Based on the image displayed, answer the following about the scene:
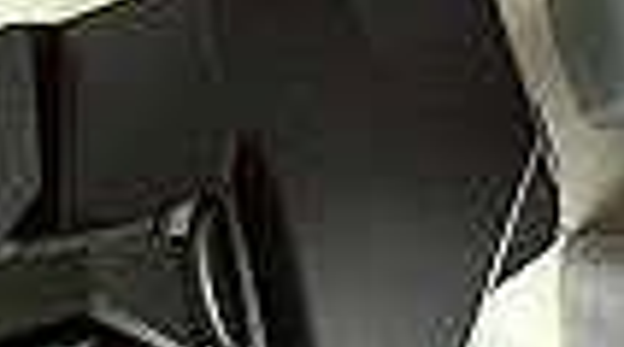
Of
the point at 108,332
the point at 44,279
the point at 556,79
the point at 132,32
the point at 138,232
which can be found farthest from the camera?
the point at 556,79

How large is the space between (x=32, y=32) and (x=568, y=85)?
0.59 m

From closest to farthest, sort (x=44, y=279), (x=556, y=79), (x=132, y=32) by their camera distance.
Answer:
(x=44, y=279) → (x=132, y=32) → (x=556, y=79)

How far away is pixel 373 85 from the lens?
430mm

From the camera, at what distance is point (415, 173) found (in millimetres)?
412

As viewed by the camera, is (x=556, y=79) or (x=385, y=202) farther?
(x=556, y=79)

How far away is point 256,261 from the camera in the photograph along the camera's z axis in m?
0.41

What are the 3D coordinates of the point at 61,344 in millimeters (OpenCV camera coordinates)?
(-140, 96, 284)

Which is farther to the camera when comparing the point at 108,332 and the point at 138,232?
the point at 138,232

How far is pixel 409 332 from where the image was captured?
39.0 cm

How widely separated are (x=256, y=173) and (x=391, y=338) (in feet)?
0.53

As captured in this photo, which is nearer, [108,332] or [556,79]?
[108,332]

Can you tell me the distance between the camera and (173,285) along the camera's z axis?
33.9 centimetres

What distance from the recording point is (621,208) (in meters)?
0.63

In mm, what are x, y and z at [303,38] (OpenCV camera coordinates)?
(-8, -113, 445)

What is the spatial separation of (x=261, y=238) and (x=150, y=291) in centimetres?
11.7

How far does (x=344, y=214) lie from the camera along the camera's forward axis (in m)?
0.41

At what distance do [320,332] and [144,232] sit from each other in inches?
5.89

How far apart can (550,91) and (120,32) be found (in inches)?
19.29

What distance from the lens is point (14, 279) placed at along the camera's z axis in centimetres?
22.7

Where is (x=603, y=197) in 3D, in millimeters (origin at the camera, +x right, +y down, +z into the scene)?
(324, 26, 638)

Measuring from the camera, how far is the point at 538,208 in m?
0.40

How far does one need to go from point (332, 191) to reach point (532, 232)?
15.2cm
